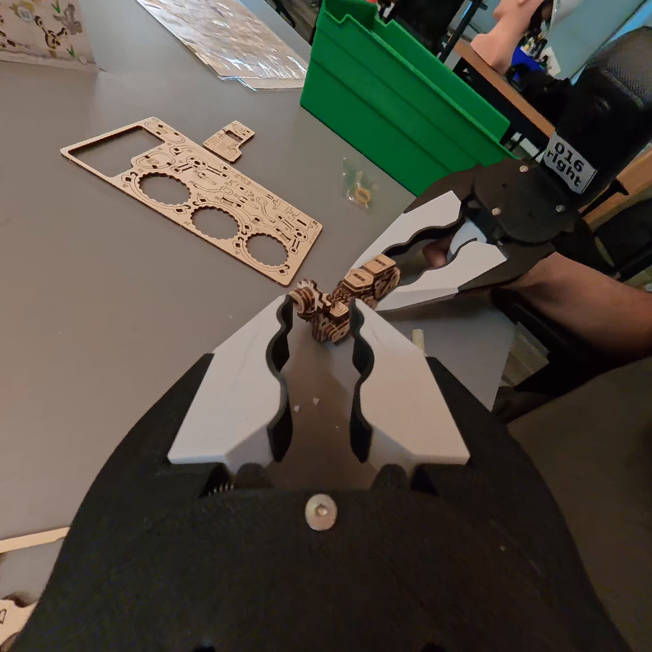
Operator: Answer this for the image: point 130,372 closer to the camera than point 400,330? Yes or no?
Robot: yes
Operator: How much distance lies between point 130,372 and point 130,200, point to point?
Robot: 12.1 cm
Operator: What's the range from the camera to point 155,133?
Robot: 21.9 cm
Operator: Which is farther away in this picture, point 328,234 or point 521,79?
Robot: point 521,79
